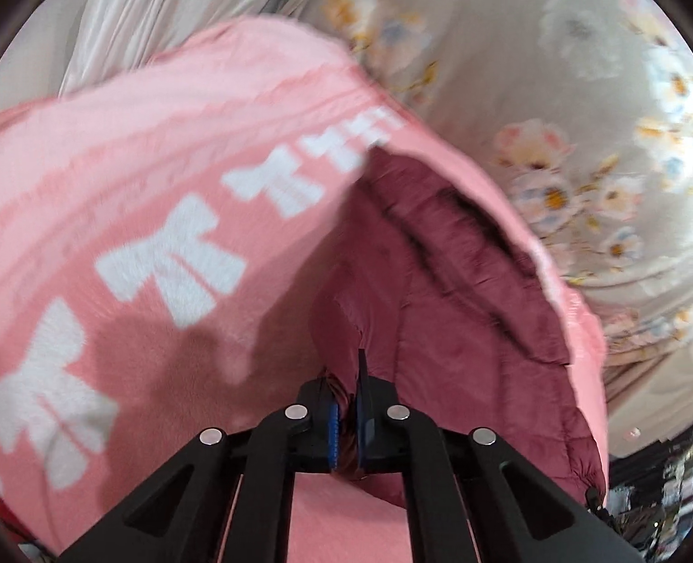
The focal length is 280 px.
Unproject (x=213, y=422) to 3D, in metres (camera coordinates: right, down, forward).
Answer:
(-0.085, 0.090, 0.147)

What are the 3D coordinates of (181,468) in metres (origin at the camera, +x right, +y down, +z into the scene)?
(-0.042, 0.047, 0.049)

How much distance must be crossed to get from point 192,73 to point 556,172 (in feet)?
2.76

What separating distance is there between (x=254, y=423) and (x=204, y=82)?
1.579 feet

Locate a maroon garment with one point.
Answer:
(447, 299)

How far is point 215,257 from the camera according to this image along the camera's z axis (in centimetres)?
21.0

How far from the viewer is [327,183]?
347 mm

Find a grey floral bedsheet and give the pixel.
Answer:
(573,105)

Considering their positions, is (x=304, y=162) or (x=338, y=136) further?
(x=338, y=136)

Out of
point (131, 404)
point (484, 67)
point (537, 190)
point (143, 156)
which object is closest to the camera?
point (131, 404)

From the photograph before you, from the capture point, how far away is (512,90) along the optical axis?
0.44 meters

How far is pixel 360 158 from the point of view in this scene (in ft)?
1.44

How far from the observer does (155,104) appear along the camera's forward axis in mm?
255

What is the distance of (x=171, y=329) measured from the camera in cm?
16.2

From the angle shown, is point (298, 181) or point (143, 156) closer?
point (143, 156)

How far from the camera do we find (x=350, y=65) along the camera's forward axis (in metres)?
0.56

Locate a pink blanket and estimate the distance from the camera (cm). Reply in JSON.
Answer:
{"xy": [121, 182], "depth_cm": 18.7}

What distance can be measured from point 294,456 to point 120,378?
14.5 cm

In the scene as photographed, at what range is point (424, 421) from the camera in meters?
0.07

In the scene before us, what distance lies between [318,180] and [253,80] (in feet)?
0.90
